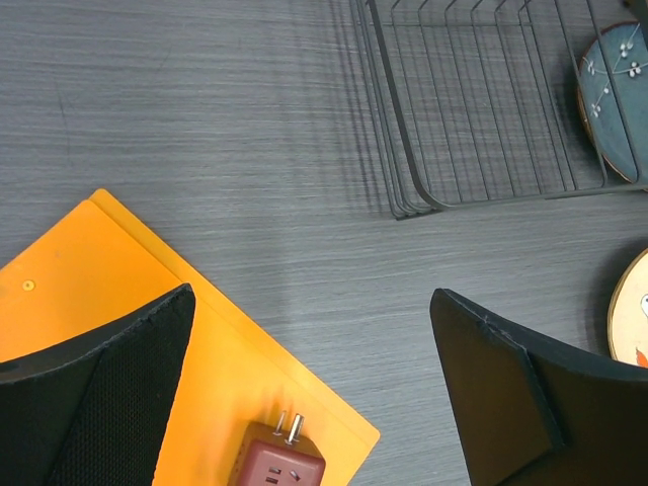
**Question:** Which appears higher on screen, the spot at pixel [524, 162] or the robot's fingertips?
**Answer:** The spot at pixel [524, 162]

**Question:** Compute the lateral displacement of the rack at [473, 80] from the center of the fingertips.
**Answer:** Right 0.166 meters

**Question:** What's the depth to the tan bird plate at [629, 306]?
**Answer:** 0.403 meters

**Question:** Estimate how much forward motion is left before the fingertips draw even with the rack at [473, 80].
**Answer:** 0.326 meters

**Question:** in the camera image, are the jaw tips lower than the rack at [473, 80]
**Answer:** Yes

